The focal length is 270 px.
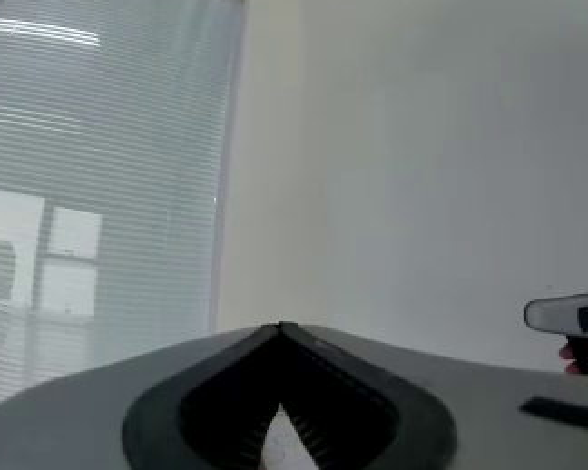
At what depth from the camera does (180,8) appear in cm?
82.8

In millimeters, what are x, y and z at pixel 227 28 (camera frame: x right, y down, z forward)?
(-271, -870, 934)

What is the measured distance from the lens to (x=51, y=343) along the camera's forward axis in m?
0.60

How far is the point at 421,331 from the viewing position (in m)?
0.57

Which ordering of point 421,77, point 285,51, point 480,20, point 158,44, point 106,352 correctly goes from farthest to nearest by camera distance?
point 285,51, point 158,44, point 106,352, point 421,77, point 480,20

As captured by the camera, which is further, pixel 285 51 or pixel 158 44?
pixel 285 51

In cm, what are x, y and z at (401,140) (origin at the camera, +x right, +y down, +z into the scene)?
(27.9, -23.4, 65.0)

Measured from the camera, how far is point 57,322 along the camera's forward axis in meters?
0.62

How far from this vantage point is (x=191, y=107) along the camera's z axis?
0.85 meters

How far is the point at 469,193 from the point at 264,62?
944 millimetres

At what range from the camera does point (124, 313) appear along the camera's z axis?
2.365 feet

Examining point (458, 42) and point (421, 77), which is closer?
point (458, 42)

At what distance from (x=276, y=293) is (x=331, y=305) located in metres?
0.22

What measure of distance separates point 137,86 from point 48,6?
1.719 feet

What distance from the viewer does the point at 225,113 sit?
3.013ft

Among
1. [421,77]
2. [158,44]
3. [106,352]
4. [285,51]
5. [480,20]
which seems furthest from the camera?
[285,51]

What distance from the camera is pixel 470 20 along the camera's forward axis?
45.8 cm

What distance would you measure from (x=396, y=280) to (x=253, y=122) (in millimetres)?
739

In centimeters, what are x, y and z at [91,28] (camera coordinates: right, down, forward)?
(-72.3, -72.5, 65.6)

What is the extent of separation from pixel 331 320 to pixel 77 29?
4.326ft

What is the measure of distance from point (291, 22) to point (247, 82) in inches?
18.75

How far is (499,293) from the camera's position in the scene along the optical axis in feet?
1.46

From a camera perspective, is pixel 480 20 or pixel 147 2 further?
pixel 147 2
